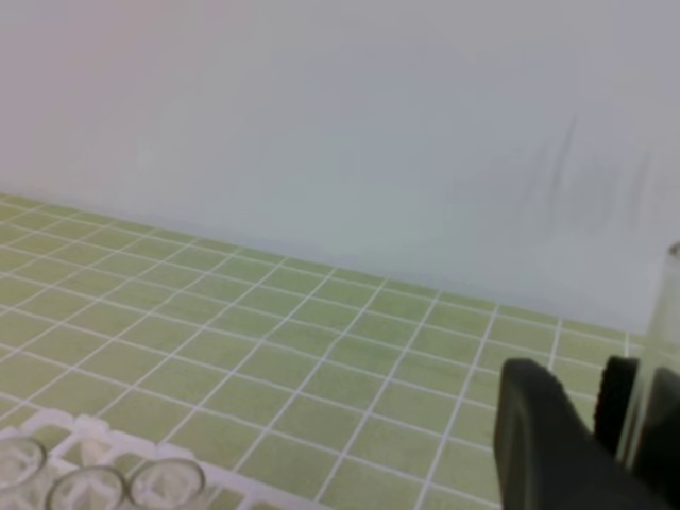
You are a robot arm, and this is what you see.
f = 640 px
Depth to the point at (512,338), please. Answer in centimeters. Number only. 48.7
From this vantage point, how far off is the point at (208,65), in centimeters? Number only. 55.3
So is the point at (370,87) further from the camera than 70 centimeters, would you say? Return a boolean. False
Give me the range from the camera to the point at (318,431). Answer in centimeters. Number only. 37.9
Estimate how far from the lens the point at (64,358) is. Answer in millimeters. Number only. 434
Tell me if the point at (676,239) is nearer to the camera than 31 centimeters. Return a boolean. False
